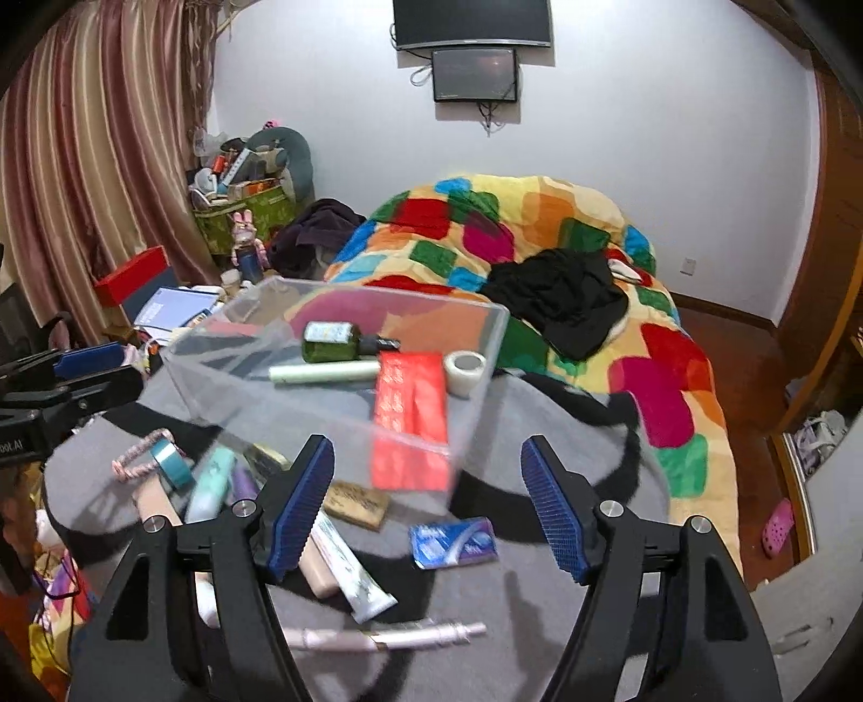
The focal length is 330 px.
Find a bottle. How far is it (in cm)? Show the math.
Location: (328, 342)
Edges: (302, 342), (399, 342)
Apparent span = 399 − 302 = 97 px
Physical span ≈ 9.3 cm
Distance = focal length × physical span ÷ apparent span = 330 × 9.3 ÷ 97 = 31.6 cm
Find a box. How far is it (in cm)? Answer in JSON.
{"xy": [235, 332], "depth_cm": 29.8}
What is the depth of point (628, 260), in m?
0.75
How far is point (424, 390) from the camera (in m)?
0.26
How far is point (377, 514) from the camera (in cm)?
18.5
